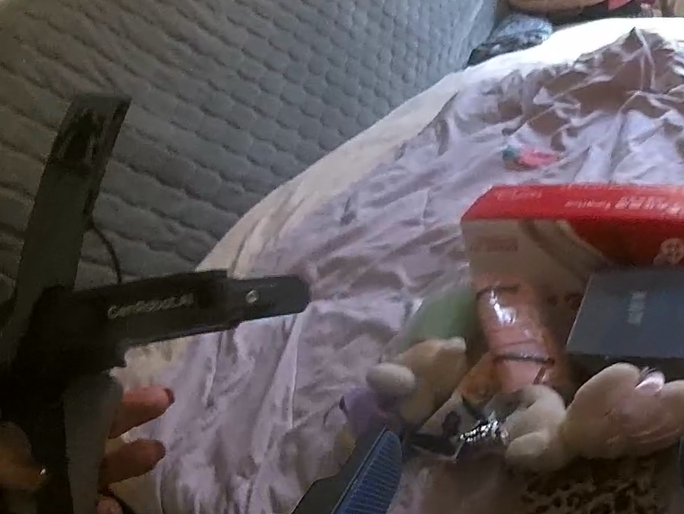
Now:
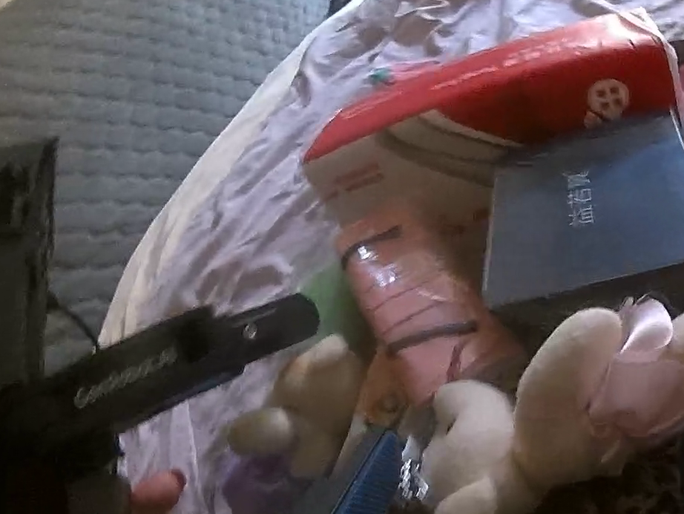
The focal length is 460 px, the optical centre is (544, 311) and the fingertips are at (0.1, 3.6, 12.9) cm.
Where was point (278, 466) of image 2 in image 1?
[394, 404]
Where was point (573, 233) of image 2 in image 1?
[626, 326]
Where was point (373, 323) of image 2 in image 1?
[489, 339]
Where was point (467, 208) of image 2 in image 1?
[564, 289]
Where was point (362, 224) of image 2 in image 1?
[494, 276]
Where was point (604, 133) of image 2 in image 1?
[663, 271]
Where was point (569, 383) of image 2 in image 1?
[602, 397]
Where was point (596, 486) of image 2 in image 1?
[596, 466]
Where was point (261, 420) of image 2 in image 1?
[394, 372]
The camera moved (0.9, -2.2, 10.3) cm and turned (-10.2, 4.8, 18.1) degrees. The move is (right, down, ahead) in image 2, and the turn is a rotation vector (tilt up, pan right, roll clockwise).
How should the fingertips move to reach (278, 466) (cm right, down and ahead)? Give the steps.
Match in image 1: (394, 404)
Lens distortion: too large to triangulate
Depth ≈ 14.7 cm
Right of the camera ≈ -10.2 cm
Down from the camera ≈ 5.9 cm
From the fingertips = (right, down, depth) − fingertips = (-10.2, 5.9, 14.7) − (0.1, 3.6, 12.9) = (-10.3, 2.3, 1.8) cm
Between the fingers? no
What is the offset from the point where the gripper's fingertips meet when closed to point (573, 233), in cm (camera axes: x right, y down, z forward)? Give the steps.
Match in image 1: (626, 326)
Lens distortion: small
Corrected for the turn = (626, 326) rotated by (10.2, -4.8, -18.1) degrees = (576, 225)
Disparity in y = 225 − 233 = -8 px, too small to triangulate
Depth ≈ 14.2 cm
Right of the camera = (x − centre x) × depth / focal length = (573 − 544) × 14.2 / 460 = 0.9 cm
Down from the camera = (y − centre y) × depth / focal length = (233 − 311) × 14.2 / 460 = -2.4 cm
From the fingertips = (right, down, depth) − fingertips = (0.9, -2.4, 14.2) − (0.1, 3.6, 12.9) = (0.8, -6.0, 1.3) cm
Between the fingers? no
